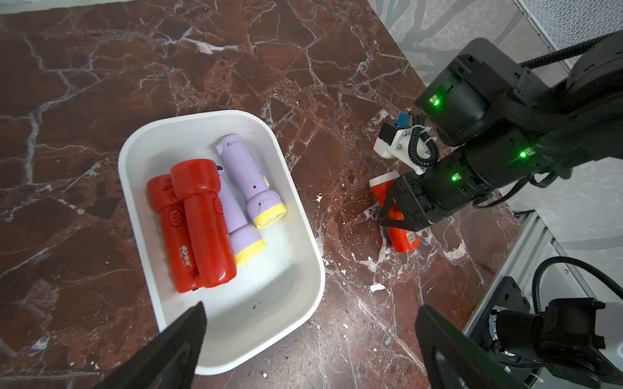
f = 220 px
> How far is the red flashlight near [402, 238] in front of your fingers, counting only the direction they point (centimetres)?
21 centimetres
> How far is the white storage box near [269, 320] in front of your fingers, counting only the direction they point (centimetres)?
10 centimetres
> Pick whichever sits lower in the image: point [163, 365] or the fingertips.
point [163, 365]
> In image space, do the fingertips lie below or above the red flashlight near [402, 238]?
below
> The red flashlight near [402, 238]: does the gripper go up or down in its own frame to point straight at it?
down
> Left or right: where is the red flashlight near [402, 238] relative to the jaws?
right
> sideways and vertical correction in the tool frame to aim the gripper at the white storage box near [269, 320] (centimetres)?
5 centimetres to the left, then 15 centimetres down
